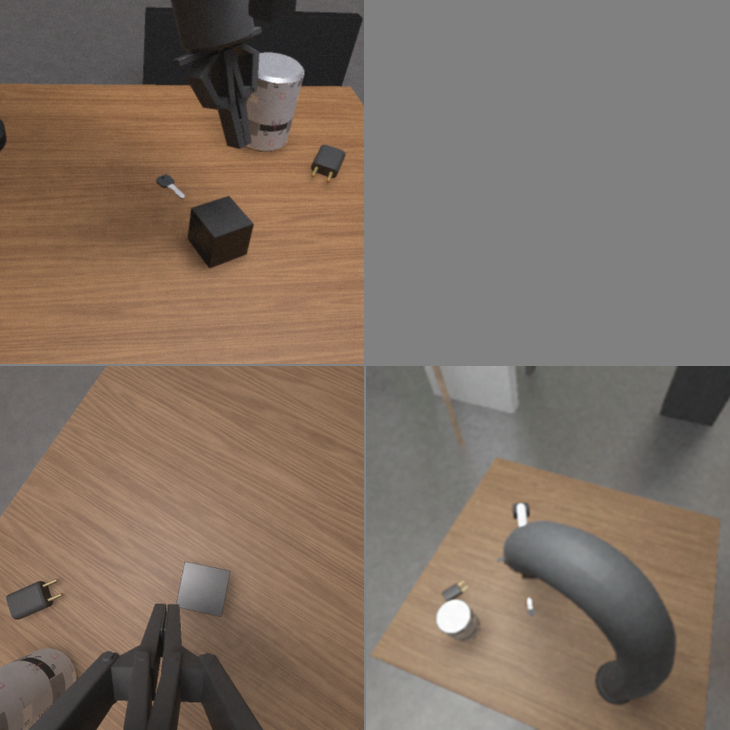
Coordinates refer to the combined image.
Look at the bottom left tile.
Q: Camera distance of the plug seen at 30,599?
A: Depth: 249 mm.
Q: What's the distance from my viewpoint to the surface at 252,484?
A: Depth: 266 mm.
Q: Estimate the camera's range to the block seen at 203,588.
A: Roughly 206 mm from the viewpoint.
